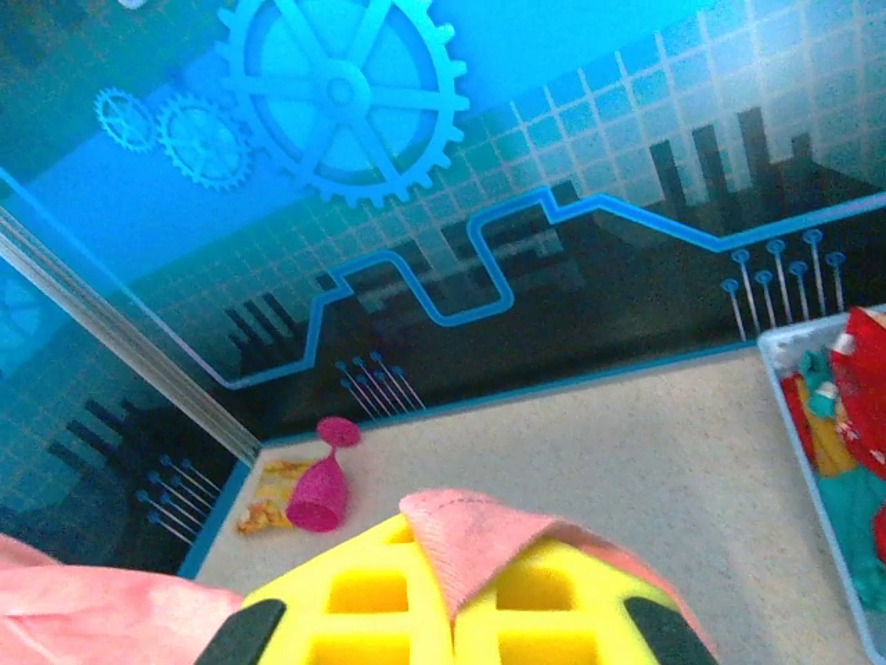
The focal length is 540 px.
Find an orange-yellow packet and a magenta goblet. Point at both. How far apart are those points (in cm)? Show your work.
Orange-yellow packet: pixel (259, 516), depth ≈ 88.2 cm
Magenta goblet: pixel (319, 485), depth ≈ 80.3 cm
Difference across the image ≈ 13.7 cm
Depth difference = 88.2 - 80.3 = 7.9 cm
Straight-line distance = sqrt(difference across the image^2 + depth difference^2) = sqrt(13.7^2 + 7.9^2) = 15.8 cm
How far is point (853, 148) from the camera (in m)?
0.530
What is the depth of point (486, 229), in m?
0.680
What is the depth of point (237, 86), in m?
0.618
